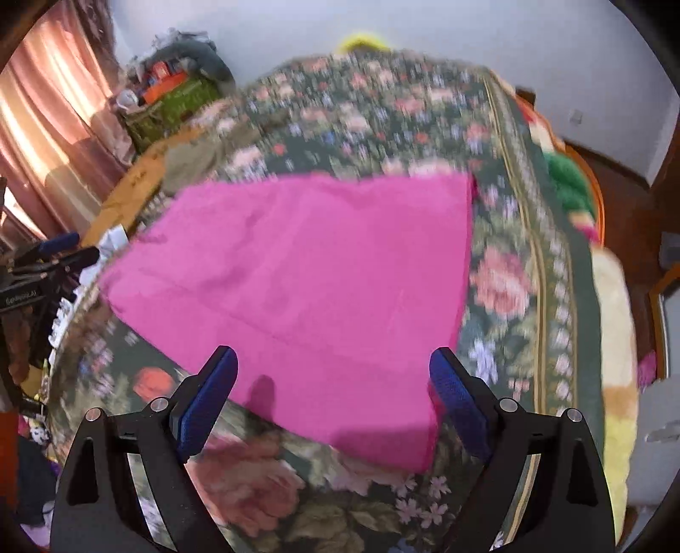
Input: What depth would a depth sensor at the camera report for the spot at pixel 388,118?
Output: 372 millimetres
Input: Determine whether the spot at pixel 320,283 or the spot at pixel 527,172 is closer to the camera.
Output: the spot at pixel 320,283
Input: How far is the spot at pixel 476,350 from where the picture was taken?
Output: 150 millimetres
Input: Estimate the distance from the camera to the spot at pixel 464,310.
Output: 167 millimetres
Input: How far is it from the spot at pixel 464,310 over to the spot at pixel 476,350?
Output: 30 millimetres
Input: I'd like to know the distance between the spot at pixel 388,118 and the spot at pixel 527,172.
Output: 248 millimetres
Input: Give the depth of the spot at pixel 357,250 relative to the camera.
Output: 201 millimetres
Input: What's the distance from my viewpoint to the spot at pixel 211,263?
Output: 200 millimetres
